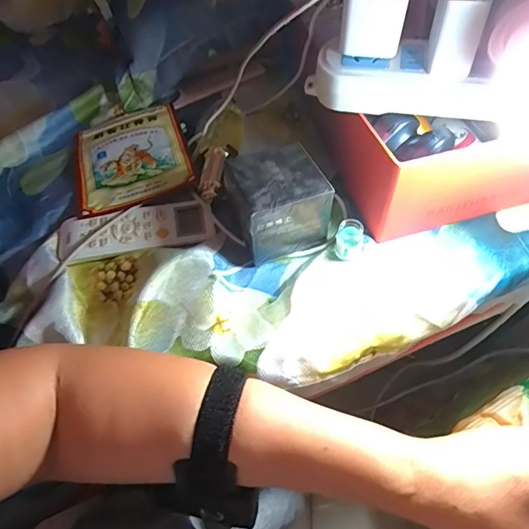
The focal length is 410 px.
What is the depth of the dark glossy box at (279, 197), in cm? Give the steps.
Edges: (266, 148), (304, 250)
Physical span ≈ 9.1 cm
Span in the image = √((304 − 266)² + (250 − 148)²) = 109 px
Distance from the camera = focal length × physical span ÷ span in the image = 410 × 9.1 ÷ 109 = 34.2 cm
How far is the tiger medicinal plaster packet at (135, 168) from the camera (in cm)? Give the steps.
Edges: (77, 177), (186, 144)
Physical span ≈ 11.3 cm
Span in the image = √((186 − 77)² + (177 − 144)²) = 114 px
Distance from the camera = focal length × physical span ÷ span in the image = 410 × 11.3 ÷ 114 = 40.6 cm
